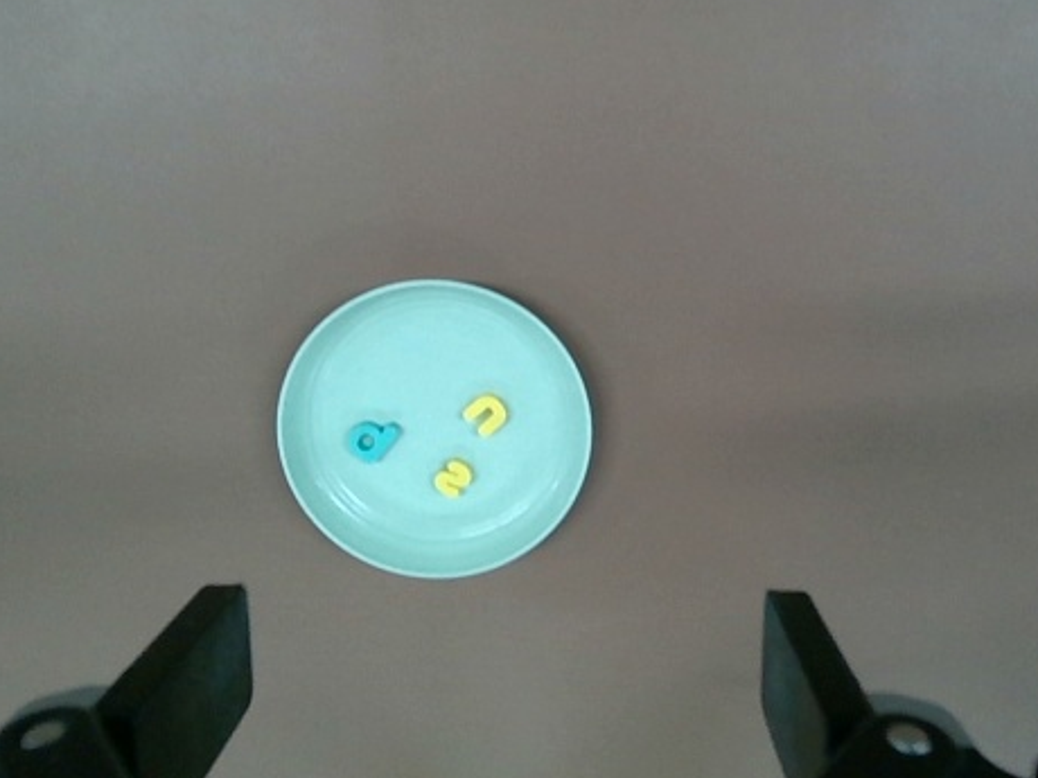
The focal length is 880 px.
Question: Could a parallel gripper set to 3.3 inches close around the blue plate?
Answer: no

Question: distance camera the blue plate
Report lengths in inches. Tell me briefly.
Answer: The depth is 22.5 inches.

